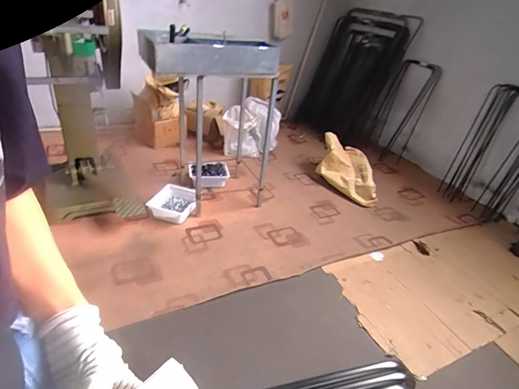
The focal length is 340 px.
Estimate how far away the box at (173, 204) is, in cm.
189.8
